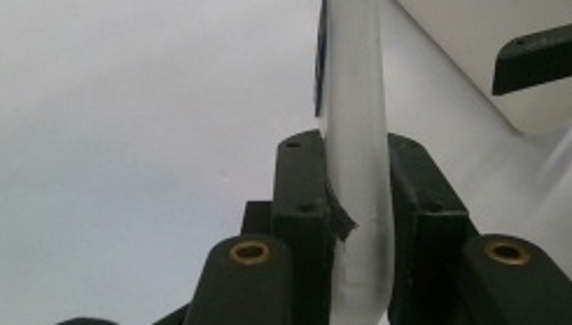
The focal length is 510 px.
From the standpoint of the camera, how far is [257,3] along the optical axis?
1.032 ft

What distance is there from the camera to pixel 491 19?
0.310 metres

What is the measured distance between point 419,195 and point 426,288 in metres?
0.015

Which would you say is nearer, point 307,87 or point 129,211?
point 129,211

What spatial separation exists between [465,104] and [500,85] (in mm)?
139

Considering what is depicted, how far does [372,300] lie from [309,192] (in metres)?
0.020

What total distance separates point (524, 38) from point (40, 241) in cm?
21.7

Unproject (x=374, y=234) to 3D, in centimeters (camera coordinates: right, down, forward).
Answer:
(1.4, 1.2, 8.2)

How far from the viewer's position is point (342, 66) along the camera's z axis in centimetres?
9.9

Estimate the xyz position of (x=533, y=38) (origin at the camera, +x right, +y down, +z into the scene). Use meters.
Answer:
(0.098, -0.049, 0.198)

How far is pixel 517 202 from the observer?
0.324 m

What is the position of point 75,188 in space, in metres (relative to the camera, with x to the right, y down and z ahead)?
(-0.095, 0.012, 0.232)

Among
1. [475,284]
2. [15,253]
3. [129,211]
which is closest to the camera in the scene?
[475,284]

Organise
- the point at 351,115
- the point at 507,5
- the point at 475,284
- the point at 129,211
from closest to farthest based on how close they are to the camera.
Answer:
the point at 475,284 → the point at 351,115 → the point at 129,211 → the point at 507,5

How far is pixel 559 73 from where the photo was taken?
207 mm

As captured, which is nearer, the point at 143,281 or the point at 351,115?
the point at 351,115

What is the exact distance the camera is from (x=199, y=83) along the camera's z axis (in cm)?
27.7

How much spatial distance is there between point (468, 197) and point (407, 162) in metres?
0.236

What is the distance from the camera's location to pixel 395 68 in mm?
333

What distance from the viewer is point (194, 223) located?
0.245 metres

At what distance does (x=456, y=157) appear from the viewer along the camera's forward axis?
0.321 m

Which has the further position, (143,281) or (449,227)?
(143,281)

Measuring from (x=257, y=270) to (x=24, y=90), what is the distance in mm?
215
